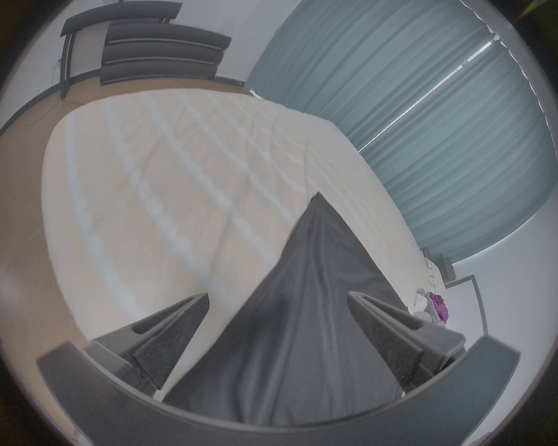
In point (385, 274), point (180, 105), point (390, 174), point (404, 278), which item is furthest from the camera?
point (390, 174)

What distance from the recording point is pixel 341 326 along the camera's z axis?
20.0 cm

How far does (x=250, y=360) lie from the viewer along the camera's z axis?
0.392 feet

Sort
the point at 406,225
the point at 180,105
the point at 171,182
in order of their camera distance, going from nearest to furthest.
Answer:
the point at 171,182, the point at 180,105, the point at 406,225

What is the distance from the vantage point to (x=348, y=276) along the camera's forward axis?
0.260 m

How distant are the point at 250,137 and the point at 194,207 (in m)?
0.212

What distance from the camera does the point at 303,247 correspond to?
22.4 centimetres

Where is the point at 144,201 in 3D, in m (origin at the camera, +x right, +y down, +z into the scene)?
(-0.148, -0.024, 0.132)

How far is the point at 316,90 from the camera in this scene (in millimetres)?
1186

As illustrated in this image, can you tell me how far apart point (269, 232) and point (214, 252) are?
0.083 meters

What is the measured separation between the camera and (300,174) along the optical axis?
0.324m

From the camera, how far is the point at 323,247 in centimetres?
24.9

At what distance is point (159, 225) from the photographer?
0.133 m

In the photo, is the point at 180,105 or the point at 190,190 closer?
the point at 190,190

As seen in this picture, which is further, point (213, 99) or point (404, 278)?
point (404, 278)

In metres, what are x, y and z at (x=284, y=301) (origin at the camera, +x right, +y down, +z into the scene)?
(0.007, 0.095, 0.171)

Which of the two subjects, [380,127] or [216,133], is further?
[380,127]

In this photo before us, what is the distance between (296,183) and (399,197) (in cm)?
148.4

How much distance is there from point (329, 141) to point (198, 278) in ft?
2.484

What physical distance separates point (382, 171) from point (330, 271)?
1458mm

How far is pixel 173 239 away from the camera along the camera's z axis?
0.448 ft

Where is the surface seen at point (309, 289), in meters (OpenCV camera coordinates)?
(0.042, 0.093, 0.197)

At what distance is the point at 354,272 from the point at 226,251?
250 millimetres
